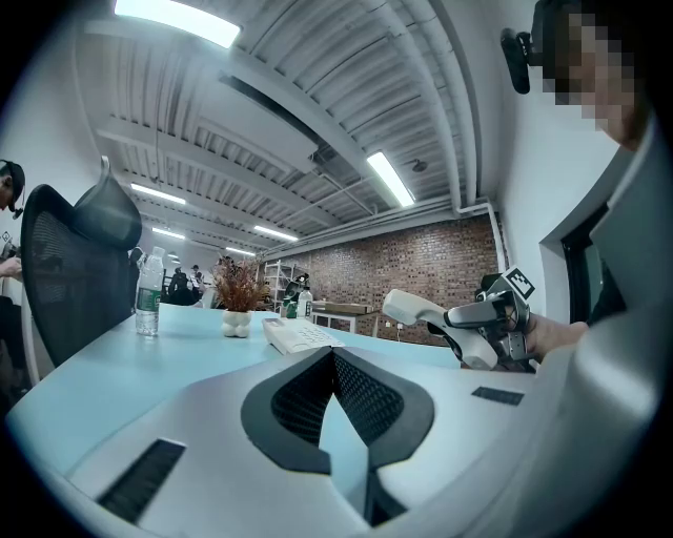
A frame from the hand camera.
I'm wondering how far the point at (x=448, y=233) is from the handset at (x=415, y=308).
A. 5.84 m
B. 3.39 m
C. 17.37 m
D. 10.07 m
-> B
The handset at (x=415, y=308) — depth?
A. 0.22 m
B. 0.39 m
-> A
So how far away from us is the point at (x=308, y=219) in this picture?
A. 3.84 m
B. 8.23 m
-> A
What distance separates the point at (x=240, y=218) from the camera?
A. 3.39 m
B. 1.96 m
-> A
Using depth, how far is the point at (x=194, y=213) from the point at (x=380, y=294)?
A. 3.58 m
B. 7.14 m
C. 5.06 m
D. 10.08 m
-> C
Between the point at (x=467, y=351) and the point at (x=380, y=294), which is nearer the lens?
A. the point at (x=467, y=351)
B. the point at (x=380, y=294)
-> A
